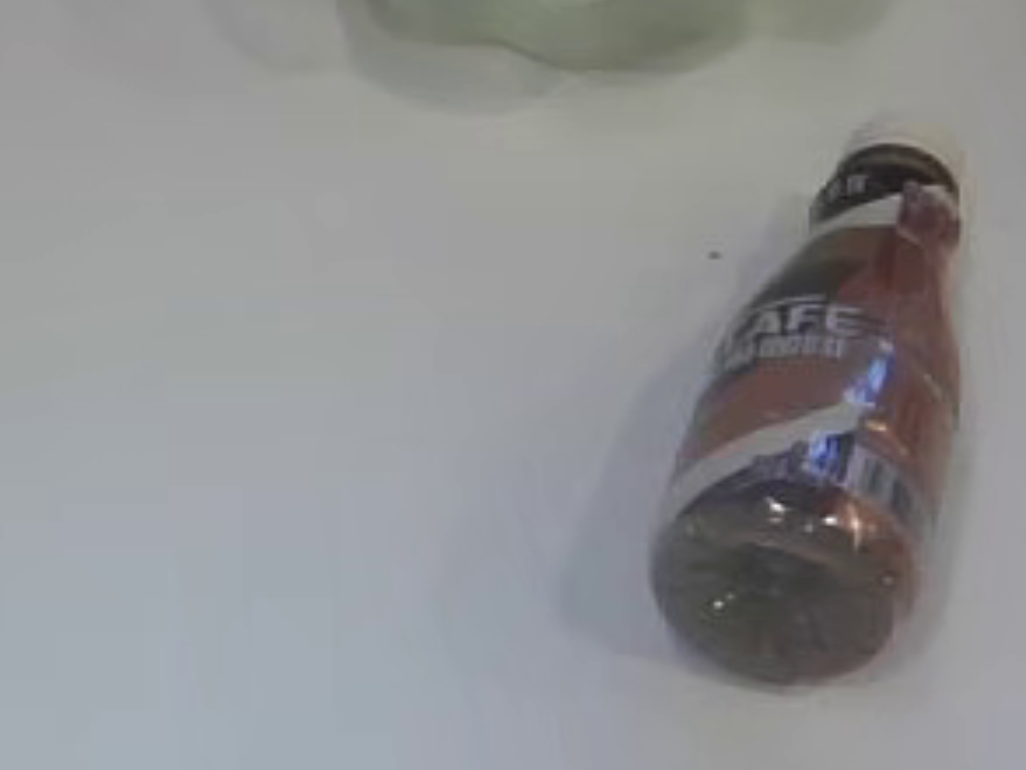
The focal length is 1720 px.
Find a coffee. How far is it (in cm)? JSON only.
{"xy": [814, 446], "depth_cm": 36.3}
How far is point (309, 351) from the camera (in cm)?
47.9
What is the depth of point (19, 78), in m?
0.563
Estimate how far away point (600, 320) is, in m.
0.477
